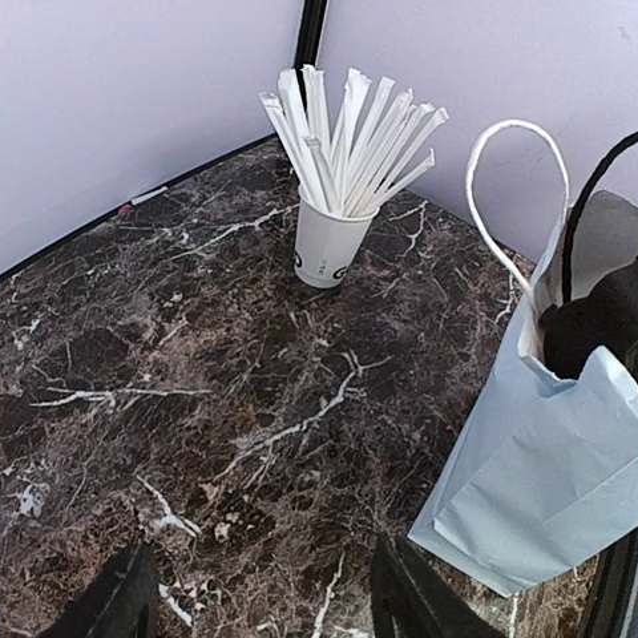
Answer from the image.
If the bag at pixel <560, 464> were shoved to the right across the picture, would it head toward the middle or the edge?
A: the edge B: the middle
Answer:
A
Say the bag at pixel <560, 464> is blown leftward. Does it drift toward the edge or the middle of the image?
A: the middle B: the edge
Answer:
A
